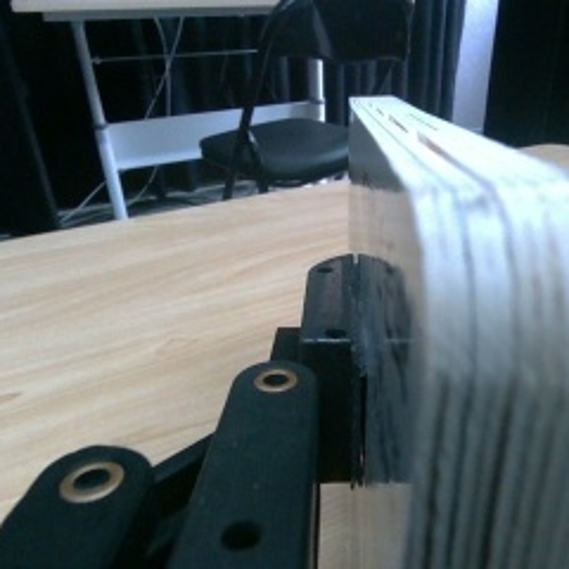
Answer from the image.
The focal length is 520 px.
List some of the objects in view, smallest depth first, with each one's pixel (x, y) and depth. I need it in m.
black folding chair: [285, 152]; 1.162 m
white desk: [124, 145]; 1.658 m
black curtain: [425, 79]; 2.369 m

